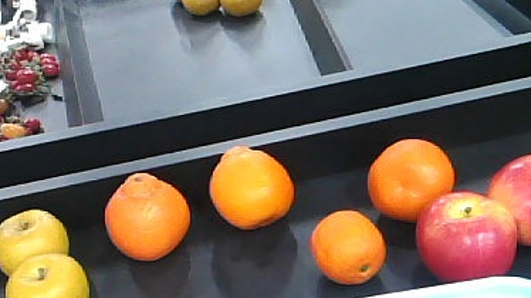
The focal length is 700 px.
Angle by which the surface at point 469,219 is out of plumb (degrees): 78
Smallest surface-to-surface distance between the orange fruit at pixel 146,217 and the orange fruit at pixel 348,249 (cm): 14.2
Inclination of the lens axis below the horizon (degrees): 35
